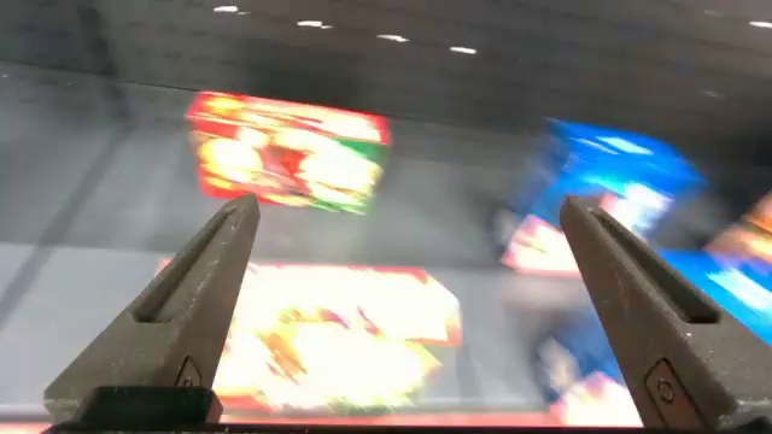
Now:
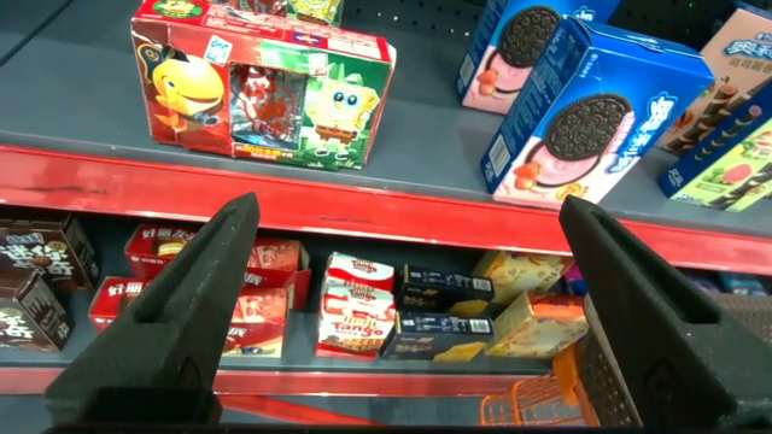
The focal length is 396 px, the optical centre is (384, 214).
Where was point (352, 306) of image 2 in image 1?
out of view
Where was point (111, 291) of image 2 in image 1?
out of view
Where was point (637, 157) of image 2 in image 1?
hidden
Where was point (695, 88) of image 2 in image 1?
out of view
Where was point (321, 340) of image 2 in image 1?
out of view
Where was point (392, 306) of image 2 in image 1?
out of view
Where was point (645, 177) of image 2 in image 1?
hidden
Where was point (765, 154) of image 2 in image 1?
out of view
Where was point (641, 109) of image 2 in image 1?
hidden
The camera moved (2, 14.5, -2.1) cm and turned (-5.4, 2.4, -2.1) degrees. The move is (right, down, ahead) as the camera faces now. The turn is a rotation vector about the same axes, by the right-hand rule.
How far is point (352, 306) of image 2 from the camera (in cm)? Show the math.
Same point in image 1: out of view, so can't triangulate
Depth by eye ≈ 55.0 cm
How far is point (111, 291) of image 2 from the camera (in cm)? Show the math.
Same point in image 1: out of view, so can't triangulate
Depth by eye ≈ 51.6 cm
